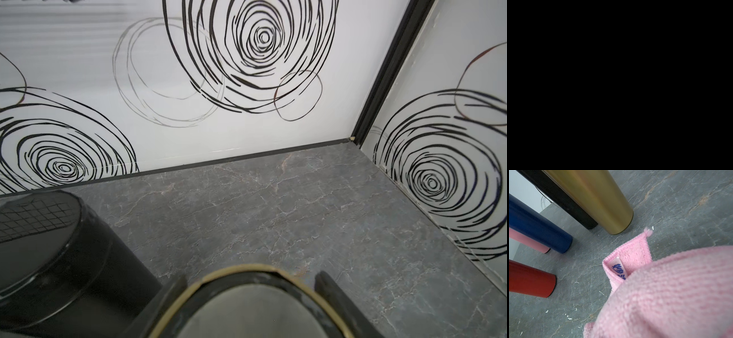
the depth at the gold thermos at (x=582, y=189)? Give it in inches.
7.1
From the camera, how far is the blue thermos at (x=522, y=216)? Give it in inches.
10.6
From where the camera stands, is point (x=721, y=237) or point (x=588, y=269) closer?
point (x=721, y=237)
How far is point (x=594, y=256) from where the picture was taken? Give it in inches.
11.3
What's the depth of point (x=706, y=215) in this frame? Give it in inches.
7.4
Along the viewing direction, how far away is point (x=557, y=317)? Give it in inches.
10.7
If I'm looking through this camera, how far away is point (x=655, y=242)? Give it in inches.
8.5
